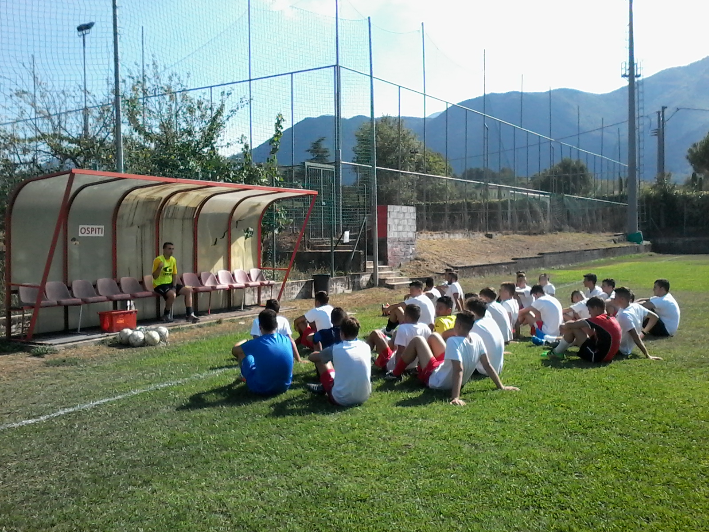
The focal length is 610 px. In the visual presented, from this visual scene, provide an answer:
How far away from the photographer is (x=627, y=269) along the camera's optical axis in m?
26.8

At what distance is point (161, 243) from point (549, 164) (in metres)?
40.0

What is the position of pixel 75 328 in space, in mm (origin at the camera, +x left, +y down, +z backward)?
(5276, 1179, -11641)

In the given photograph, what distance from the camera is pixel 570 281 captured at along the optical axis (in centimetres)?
2203

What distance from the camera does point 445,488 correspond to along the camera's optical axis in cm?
432

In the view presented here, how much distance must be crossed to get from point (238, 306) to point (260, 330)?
8.17m

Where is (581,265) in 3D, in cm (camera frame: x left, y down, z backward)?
(-1184, -3, -3203)

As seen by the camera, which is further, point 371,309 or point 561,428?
point 371,309

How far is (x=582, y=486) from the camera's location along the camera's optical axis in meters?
4.30

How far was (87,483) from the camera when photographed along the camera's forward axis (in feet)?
15.4

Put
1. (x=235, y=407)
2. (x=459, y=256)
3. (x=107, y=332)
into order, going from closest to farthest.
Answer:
(x=235, y=407) → (x=107, y=332) → (x=459, y=256)

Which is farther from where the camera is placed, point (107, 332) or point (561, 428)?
point (107, 332)

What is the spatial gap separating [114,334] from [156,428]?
5.80 metres

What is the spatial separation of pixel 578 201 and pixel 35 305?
47022 mm

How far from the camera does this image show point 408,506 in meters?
4.09

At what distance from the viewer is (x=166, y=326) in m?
12.4

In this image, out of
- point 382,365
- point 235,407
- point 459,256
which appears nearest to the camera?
point 235,407

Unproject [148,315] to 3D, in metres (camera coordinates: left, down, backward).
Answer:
(4.42, 1.07, -13.17)

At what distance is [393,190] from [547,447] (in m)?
22.1

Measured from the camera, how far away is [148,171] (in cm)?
1738

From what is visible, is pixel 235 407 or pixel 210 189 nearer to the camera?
pixel 235 407

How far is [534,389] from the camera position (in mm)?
6992

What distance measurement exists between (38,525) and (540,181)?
4643 centimetres
